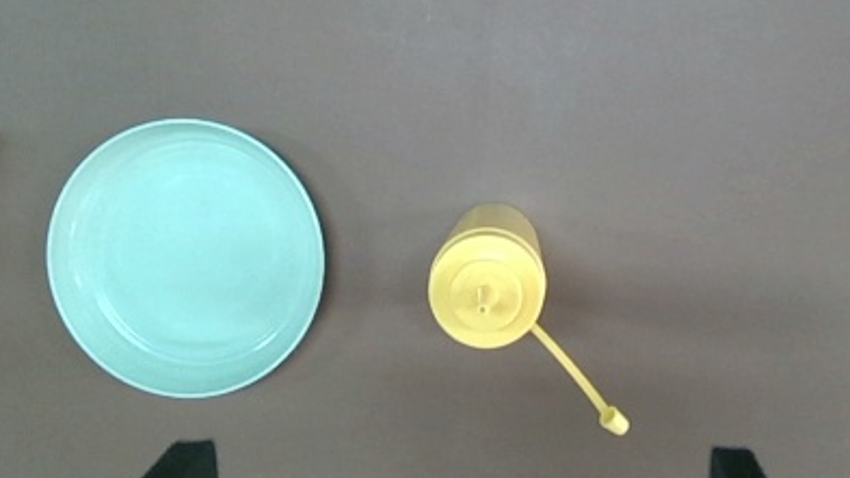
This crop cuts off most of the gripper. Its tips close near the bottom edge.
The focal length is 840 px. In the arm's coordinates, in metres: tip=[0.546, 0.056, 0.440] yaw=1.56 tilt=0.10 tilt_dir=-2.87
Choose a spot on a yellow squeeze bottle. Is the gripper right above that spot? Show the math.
Yellow squeeze bottle: at (485, 273)
Where the gripper would land: (516, 266)
Error right in the image ≈ -0.016 m
Error up in the image ≈ -0.003 m
Image right, in the arm's axes = (cos(yaw), sin(yaw)) = (cos(1.56), sin(1.56)) = (0.011, 1.000)
Image up, in the arm's axes = (-sin(yaw), cos(yaw)) = (-1.000, 0.011)
Move = error right × image right + error up × image up = -0.016 × (0.011, 1.000) + (-0.003) × (-1.000, 0.011) = (0.003, -0.016) m
Target = tip + move = (0.546, 0.056) + (0.003, -0.016) = (0.549, 0.040) m
Distance to move = √(0.003² + (-0.016)²) = 0.016 m
Lined up (within 0.02 m)? 0.016 < 0.02, so yes
